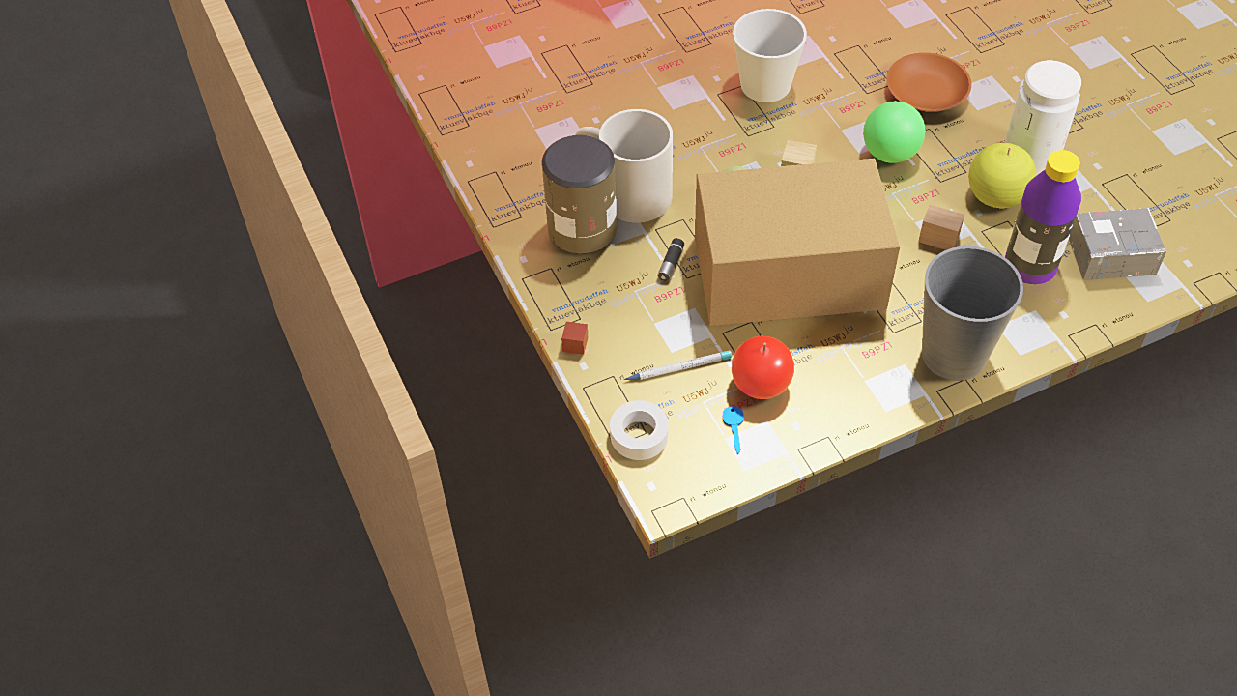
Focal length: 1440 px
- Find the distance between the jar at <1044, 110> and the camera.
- 1.50 m
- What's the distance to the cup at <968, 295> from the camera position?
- 1.42 m
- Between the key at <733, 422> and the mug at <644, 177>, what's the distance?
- 0.28 m
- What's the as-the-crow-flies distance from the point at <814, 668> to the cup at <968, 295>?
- 0.91 m
